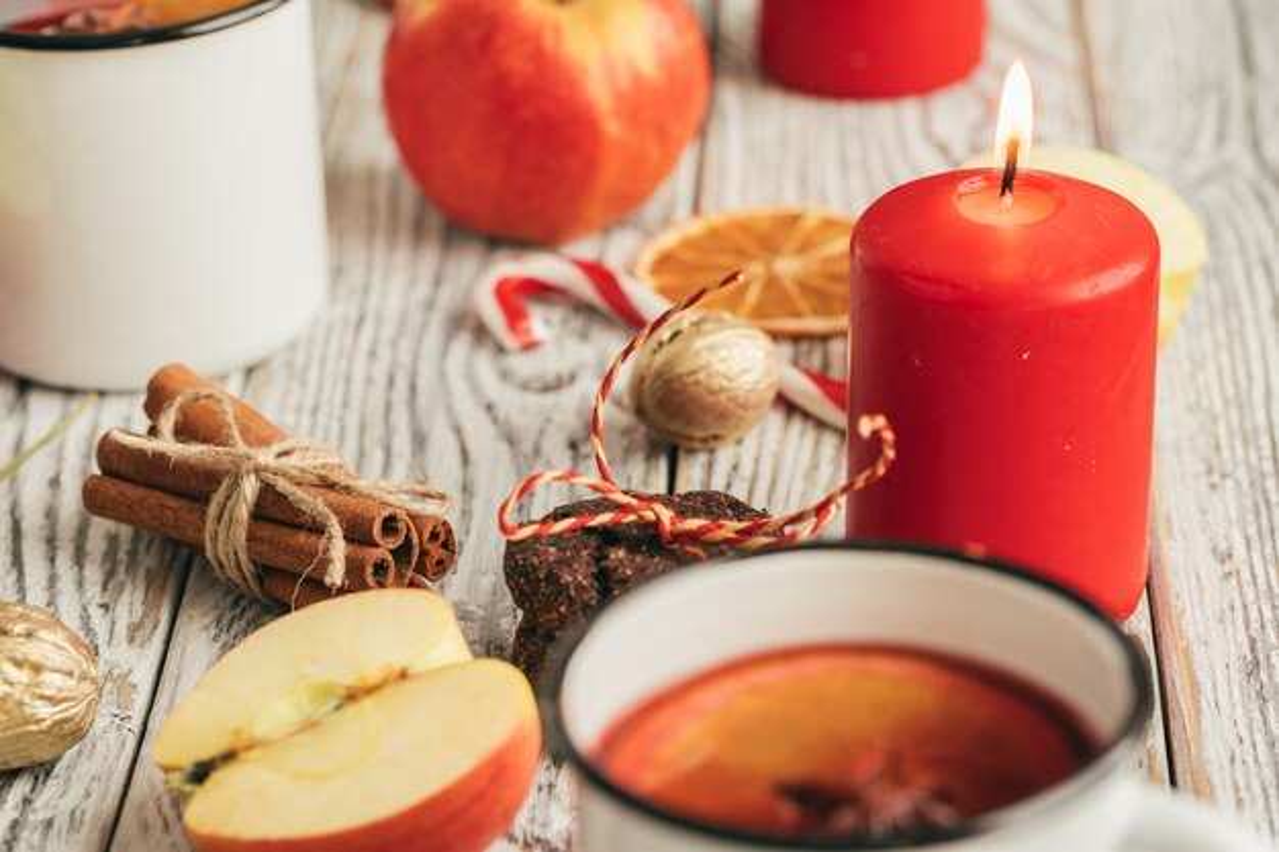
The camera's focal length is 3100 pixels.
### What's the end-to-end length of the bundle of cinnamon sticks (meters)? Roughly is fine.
0.07

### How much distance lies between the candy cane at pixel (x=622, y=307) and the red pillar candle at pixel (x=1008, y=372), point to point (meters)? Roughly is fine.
0.18

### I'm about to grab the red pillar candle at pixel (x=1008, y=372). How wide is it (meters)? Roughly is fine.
0.06

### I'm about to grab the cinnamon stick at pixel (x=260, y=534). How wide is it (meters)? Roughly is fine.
0.01

